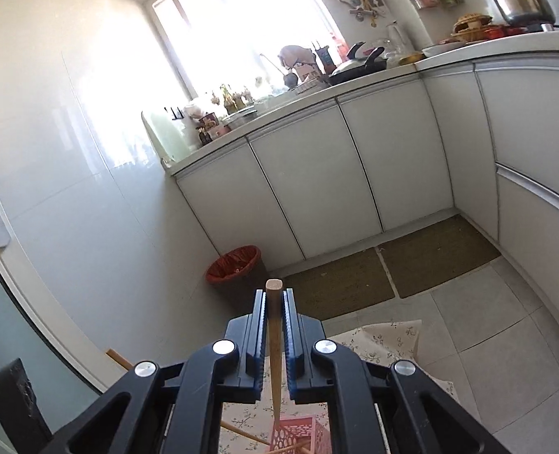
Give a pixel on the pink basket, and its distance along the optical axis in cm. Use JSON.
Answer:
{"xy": [300, 443], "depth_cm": 29.3}

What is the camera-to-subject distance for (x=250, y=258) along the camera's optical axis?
1170 millimetres

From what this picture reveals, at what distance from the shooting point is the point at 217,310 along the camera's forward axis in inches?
42.55

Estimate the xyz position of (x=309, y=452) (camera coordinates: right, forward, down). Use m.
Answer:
(0.045, 0.250, 0.316)

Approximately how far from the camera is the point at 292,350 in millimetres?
73

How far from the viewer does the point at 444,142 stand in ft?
2.943

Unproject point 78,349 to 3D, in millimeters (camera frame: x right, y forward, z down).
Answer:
(-410, 350, 245)

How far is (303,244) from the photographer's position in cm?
120.8

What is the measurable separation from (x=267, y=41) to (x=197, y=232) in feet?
4.249

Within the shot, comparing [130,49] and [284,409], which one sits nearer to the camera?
[284,409]

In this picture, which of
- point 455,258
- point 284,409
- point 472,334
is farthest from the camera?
point 455,258

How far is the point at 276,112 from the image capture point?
37.10 inches

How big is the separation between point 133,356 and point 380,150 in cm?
116.6

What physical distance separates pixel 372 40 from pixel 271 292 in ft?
5.463

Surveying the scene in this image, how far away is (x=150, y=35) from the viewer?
4.012 feet

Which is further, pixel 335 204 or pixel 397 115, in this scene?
pixel 335 204

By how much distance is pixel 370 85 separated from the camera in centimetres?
85.9

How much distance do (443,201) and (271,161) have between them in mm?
833
